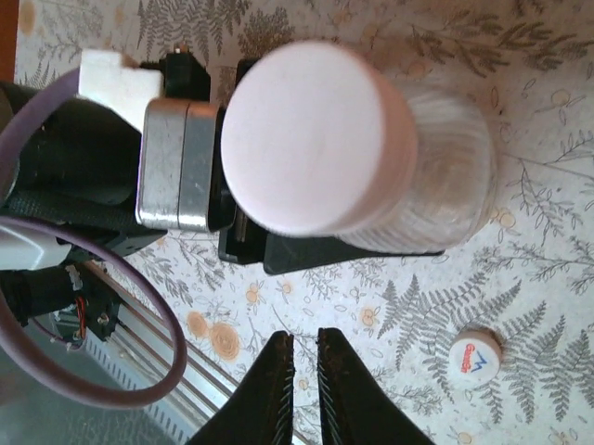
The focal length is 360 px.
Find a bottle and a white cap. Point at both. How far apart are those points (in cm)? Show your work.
Bottle: pixel (335, 152), depth ≈ 6.6 cm
White cap: pixel (318, 138), depth ≈ 6.7 cm
Offset across the image ≈ 0.4 cm
Depth offset = 6.7 − 6.6 = 0.1 cm
Total distance = √(offset across the image² + depth offset²) = √(0.4² + 0.1²) = 0.4 cm
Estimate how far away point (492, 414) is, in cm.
24.7
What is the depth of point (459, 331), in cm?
25.3
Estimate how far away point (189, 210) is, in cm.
11.0
